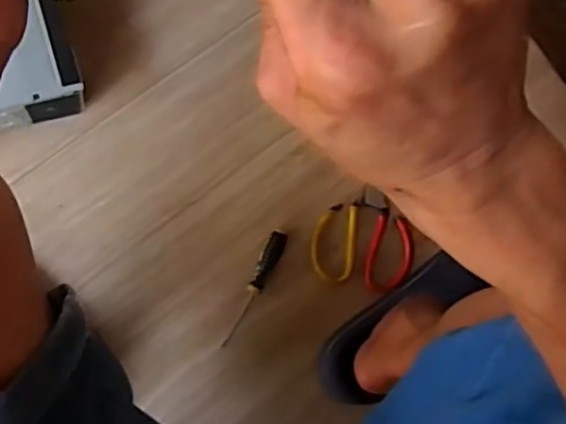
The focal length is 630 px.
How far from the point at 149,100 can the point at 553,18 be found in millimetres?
529

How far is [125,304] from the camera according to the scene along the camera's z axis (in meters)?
0.723

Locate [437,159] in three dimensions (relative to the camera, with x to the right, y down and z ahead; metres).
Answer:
(0.052, -0.018, 0.217)

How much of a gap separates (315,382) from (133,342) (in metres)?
0.221

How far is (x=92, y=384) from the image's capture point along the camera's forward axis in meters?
0.359

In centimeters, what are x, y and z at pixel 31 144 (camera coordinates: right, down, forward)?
(-27.7, -7.4, 67.1)

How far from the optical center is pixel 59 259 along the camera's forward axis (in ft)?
2.273

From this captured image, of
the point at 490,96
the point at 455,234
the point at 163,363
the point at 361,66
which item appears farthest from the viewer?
the point at 163,363

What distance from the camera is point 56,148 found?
0.684 metres

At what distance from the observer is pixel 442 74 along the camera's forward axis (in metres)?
0.190

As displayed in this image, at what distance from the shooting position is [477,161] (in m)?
0.224

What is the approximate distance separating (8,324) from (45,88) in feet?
1.181

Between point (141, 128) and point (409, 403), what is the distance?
44.9 centimetres

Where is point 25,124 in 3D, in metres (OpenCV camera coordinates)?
(-0.284, -0.097, 0.672)

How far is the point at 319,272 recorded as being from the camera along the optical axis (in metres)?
0.775

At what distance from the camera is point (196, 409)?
2.380 feet

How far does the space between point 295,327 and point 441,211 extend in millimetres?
545

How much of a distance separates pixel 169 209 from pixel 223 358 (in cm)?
18.7

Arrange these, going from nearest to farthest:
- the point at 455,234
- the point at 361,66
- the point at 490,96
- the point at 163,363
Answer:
the point at 361,66
the point at 490,96
the point at 455,234
the point at 163,363

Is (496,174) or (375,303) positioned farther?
(375,303)

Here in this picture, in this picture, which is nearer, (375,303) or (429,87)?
(429,87)

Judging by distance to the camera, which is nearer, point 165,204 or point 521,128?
point 521,128

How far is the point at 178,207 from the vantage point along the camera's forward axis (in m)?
0.745
